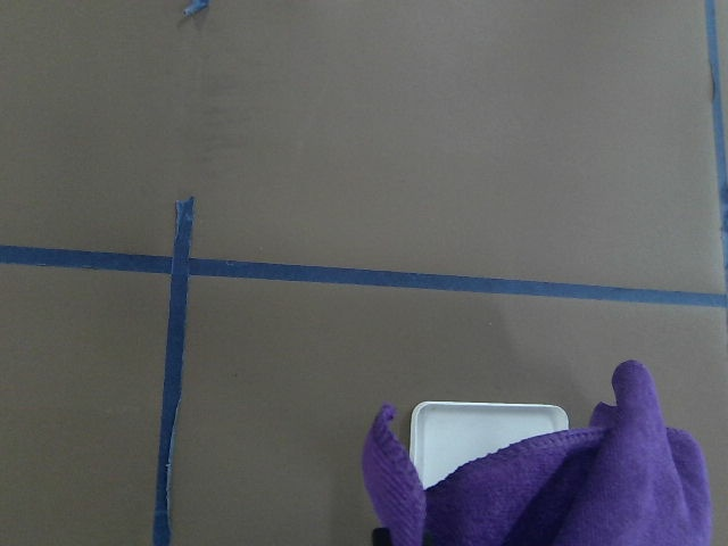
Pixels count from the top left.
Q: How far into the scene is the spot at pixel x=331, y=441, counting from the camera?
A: The spot at pixel x=331, y=441 sits about 12.4 inches away.
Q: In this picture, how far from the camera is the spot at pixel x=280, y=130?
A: It's 12.9 inches away.
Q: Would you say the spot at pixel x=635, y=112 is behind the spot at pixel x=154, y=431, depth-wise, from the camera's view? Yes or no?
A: yes
